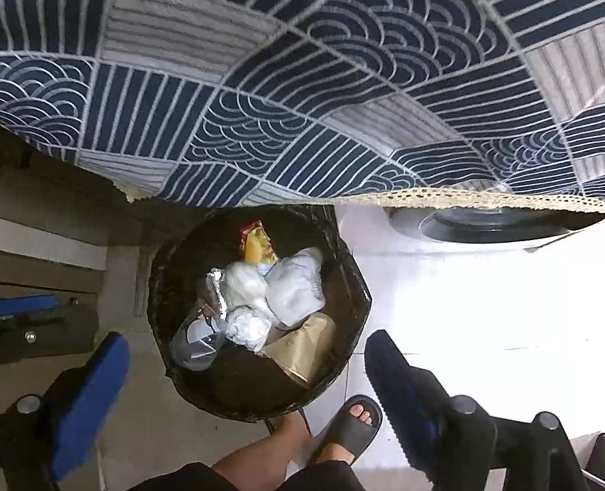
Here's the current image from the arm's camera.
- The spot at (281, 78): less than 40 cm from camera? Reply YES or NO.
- YES
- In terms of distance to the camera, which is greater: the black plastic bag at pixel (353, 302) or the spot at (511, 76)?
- The black plastic bag at pixel (353, 302)
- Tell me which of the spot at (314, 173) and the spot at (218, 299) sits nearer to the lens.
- The spot at (314, 173)
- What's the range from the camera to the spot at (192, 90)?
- ~18.2 cm
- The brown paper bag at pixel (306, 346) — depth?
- ~37.6 cm
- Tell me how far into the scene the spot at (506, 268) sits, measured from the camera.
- ~80.6 cm
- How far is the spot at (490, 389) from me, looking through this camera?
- ~76.4 cm
